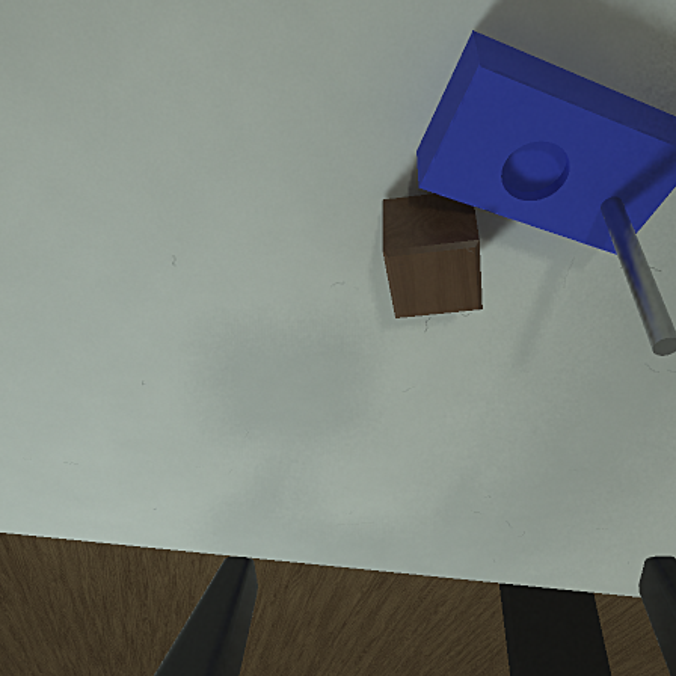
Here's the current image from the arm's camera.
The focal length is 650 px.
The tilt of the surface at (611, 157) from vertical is 90 degrees.
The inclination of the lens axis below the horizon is 43 degrees.
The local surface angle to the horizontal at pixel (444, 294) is 0 degrees.
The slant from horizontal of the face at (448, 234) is 90 degrees.
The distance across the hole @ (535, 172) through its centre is 2 centimetres.
